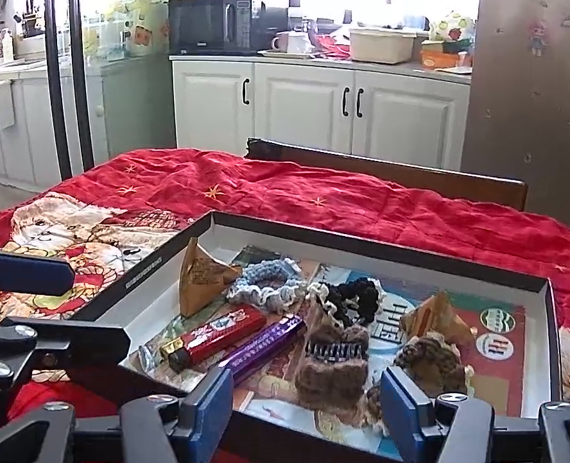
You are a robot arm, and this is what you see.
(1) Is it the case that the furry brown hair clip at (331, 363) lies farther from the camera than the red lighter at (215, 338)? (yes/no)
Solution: No.
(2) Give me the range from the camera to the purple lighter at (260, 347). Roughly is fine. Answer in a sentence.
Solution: The camera is separated from the purple lighter at (260, 347) by 32 centimeters.
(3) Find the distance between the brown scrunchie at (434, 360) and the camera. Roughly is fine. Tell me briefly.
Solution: The depth of the brown scrunchie at (434, 360) is 29 centimeters.
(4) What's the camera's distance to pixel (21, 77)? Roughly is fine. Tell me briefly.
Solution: In camera coordinates, pixel (21, 77) has a depth of 241 centimeters.
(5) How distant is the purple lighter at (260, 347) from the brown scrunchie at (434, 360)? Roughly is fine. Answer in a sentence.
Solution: The real-world distance between the brown scrunchie at (434, 360) and the purple lighter at (260, 347) is approximately 12 centimeters.
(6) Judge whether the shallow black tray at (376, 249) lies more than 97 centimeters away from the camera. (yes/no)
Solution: No.
